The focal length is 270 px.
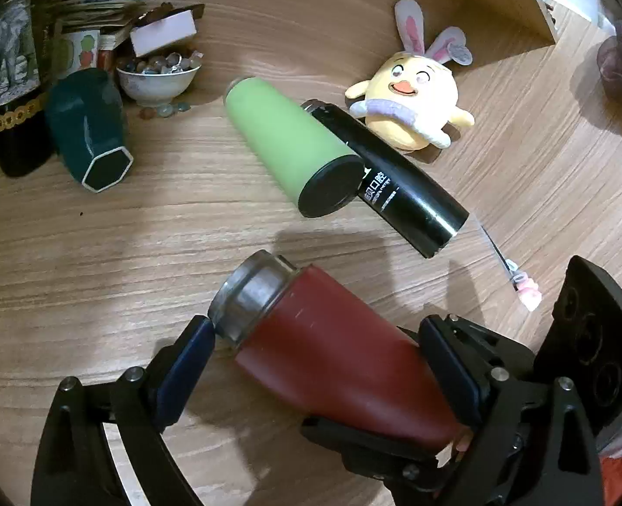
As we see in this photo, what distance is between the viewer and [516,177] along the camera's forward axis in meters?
0.323

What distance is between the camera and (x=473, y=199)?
0.399m

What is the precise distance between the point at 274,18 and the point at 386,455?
0.470 metres

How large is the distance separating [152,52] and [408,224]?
1.093 ft

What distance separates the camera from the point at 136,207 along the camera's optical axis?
0.165 metres

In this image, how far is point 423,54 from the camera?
1.134 ft

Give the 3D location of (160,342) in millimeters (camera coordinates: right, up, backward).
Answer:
(-81, -49, -122)

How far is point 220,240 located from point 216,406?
0.362 feet

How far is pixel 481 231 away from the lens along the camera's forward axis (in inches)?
14.73

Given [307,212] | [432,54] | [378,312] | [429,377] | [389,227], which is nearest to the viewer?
[429,377]

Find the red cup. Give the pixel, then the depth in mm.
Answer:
(343, 364), 97 mm

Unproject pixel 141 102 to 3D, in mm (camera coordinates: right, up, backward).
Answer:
(-199, 171, -227)

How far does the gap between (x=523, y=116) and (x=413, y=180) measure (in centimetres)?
29.0

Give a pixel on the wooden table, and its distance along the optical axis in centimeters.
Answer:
(100,268), 12.8 centimeters

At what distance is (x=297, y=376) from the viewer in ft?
0.324

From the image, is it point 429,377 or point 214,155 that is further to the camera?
point 214,155

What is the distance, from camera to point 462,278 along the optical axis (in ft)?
0.883

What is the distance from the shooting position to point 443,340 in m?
0.090

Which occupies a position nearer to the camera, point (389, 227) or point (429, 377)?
point (429, 377)
